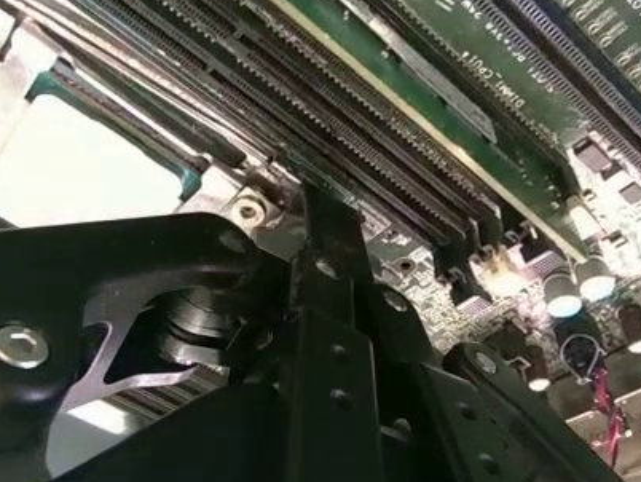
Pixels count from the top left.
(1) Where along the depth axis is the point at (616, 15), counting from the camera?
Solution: about 125 mm
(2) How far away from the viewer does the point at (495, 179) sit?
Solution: about 112 mm
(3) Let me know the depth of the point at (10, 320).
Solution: about 73 mm
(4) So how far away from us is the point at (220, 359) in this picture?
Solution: about 113 mm
